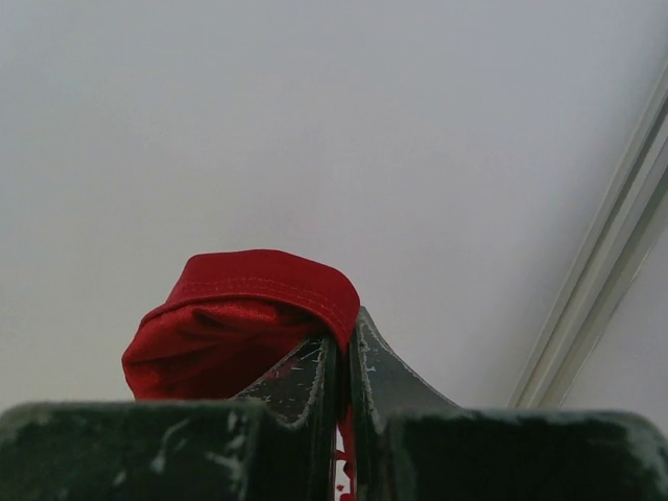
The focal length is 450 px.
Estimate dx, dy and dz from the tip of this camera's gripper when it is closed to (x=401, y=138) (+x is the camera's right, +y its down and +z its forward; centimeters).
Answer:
(4.4, -10.1, 16.9)

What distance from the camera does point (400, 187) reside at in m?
0.340

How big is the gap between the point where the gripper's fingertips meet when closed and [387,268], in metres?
0.238

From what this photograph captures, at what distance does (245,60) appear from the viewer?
291 mm

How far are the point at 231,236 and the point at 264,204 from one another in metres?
0.042

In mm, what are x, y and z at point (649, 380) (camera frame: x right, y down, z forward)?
(225, 93, 306)

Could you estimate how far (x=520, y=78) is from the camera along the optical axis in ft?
0.964

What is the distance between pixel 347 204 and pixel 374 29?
0.124 metres

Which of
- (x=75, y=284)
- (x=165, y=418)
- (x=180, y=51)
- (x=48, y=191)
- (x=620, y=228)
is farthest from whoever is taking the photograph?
(x=75, y=284)

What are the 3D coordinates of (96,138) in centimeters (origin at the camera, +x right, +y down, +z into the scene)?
(-16.5, -7.8, 32.2)

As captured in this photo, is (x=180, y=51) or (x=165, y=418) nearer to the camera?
(x=165, y=418)

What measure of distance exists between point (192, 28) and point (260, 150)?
8.6 centimetres

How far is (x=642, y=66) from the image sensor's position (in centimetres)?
28.6

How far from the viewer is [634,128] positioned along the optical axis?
0.308m

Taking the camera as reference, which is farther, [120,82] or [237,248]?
[237,248]

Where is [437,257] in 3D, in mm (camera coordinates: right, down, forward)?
(88, 6, 376)

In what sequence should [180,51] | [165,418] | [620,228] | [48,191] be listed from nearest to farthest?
[165,418] → [180,51] → [620,228] → [48,191]

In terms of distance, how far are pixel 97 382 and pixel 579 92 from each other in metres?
0.500

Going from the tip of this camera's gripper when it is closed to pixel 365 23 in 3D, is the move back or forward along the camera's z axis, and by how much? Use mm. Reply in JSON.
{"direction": "forward", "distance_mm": 128}

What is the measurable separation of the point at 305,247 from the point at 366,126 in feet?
0.367

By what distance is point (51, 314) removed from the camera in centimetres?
41.3

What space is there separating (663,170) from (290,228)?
266 mm

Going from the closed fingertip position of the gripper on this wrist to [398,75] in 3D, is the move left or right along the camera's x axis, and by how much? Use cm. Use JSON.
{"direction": "right", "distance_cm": 3.8}

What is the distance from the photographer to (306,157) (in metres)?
0.328

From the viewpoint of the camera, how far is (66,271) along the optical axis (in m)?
0.387

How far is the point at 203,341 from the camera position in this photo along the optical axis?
122 mm
